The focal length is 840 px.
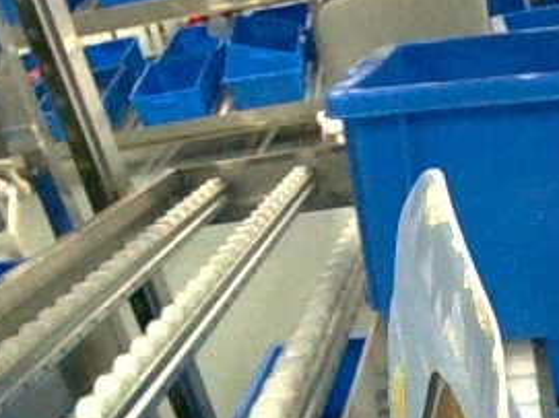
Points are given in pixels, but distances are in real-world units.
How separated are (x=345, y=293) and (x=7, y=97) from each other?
677 mm

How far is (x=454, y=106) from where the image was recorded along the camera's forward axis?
19.25 inches

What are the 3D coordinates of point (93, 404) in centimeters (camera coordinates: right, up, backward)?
(-14.5, -15.6, -67.0)

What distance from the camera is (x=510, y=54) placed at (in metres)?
0.819

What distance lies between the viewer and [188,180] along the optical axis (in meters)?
1.384

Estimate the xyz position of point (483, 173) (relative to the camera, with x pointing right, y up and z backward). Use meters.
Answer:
(0.129, 0.023, -0.518)

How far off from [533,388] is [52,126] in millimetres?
1066

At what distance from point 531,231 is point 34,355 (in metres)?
0.536

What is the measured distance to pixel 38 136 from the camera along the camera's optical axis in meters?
1.307

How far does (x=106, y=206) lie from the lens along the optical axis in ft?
4.221

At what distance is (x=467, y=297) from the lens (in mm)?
103

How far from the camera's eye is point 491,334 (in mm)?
94

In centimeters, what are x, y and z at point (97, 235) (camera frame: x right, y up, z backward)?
(-23.4, -3.8, -114.2)

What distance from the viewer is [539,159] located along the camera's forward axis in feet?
1.653

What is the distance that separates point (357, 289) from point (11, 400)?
1.104 ft

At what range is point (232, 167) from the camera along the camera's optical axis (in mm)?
1386
